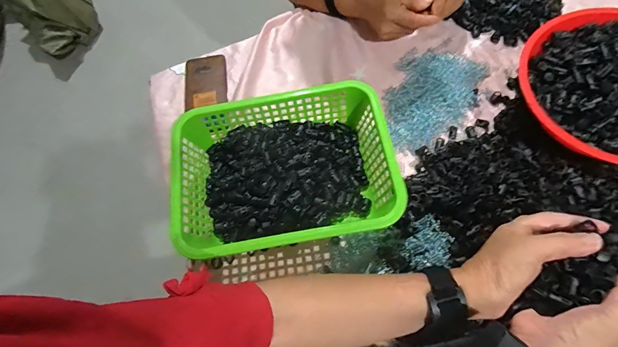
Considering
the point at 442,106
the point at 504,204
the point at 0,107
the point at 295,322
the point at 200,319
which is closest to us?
the point at 200,319

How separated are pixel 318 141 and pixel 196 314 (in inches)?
12.10

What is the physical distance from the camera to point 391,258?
42.6 cm

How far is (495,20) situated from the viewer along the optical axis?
57.7cm

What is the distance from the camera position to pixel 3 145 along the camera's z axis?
111.4cm

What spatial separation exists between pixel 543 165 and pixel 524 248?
0.19 meters

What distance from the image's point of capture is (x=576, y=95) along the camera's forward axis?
436mm

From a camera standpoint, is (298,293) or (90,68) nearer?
(298,293)

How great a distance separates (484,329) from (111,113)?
4.556 feet

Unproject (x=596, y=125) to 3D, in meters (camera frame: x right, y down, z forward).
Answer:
(0.373, -0.063, 0.425)

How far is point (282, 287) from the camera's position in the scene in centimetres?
32.9

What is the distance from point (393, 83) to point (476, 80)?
0.439 feet

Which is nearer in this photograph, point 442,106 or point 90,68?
point 442,106

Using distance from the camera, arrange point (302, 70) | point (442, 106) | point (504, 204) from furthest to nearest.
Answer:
point (302, 70) > point (442, 106) > point (504, 204)

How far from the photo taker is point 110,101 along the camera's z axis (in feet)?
4.05

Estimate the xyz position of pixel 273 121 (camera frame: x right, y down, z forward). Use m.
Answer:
(-0.055, -0.080, 0.502)

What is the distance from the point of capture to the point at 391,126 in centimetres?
52.1

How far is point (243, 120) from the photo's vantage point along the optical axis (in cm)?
49.9

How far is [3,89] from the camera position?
0.99m

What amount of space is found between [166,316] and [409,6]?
55.0 cm

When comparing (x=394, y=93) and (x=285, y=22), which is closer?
(x=394, y=93)

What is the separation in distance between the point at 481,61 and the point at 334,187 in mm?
347

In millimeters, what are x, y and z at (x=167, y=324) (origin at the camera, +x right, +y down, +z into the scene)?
(-101, 108, 234)
